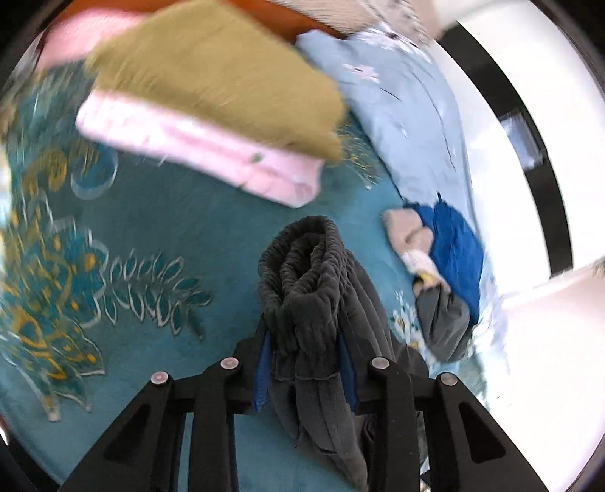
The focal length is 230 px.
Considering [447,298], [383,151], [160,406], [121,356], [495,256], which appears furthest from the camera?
[495,256]

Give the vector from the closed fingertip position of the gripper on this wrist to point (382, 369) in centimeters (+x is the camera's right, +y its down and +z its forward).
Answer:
(2.8, 0.3, -6.0)

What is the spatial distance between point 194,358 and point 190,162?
17.7 centimetres

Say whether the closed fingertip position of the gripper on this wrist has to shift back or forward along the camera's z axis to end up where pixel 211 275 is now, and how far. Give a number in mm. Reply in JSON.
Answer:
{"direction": "forward", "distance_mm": 58}

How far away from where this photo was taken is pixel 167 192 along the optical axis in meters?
0.18

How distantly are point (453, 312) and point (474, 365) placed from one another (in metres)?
0.41

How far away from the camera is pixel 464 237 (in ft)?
1.54

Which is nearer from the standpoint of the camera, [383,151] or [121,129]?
[121,129]

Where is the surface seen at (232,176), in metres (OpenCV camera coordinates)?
(-0.069, -0.083, 0.214)

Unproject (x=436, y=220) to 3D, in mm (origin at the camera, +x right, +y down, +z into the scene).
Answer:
(323, -94, 482)

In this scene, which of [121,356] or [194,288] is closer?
[121,356]

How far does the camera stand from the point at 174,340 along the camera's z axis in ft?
0.49

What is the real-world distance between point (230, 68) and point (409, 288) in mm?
429

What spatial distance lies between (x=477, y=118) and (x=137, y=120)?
1697mm

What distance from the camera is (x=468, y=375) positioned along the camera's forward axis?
1.658ft

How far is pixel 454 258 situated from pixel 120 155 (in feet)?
1.87

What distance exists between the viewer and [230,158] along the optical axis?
20.2 cm

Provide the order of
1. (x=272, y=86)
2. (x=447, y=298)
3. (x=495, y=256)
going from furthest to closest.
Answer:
(x=495, y=256)
(x=447, y=298)
(x=272, y=86)

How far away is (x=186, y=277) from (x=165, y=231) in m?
0.04

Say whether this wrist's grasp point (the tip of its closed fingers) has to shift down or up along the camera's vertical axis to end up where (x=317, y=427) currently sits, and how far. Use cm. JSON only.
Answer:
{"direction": "down", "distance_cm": 6.6}

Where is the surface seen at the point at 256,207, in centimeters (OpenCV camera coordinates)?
(-4.8, -5.5, 24.1)

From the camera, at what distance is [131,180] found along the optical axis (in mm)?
163

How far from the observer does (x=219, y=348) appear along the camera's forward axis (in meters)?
0.17

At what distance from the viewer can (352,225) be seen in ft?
1.12

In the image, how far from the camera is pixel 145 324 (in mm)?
140

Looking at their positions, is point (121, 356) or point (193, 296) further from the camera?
point (193, 296)

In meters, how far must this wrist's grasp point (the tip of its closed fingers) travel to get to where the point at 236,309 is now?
0.08
